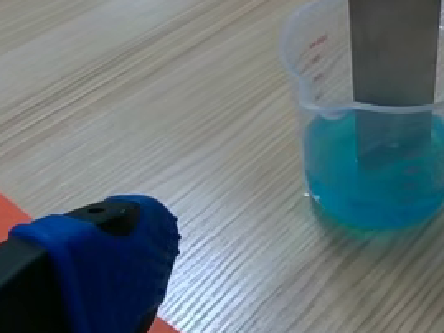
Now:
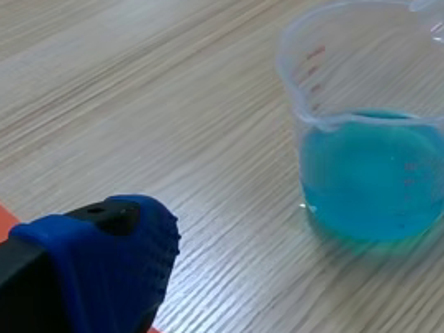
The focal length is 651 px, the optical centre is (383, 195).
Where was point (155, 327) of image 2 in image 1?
[161, 317]
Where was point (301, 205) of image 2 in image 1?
[305, 194]
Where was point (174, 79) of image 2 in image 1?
[176, 71]
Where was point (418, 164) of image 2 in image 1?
[421, 152]
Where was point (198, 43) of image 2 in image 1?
[200, 34]
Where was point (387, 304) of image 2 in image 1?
[391, 292]
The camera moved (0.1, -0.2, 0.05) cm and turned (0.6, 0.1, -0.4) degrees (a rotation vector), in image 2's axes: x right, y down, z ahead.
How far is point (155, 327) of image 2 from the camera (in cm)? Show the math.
Match in image 1: (161, 317)
Lens distortion: small
Without the rotation = (161, 317) rotated by (-0.6, -0.1, 0.4) degrees = (158, 323)
Shift in y = 323 - 327 = -4 px, too small to triangulate
Estimated depth ≈ 28.1 cm
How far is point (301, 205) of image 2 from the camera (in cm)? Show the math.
Match in image 1: (305, 194)
Lens distortion: small
Without the rotation = (305, 194) rotated by (-0.6, -0.1, 0.4) degrees = (304, 200)
Shift in y = 200 - 205 = -5 px, too small to triangulate
Estimated depth ≈ 33.4 cm
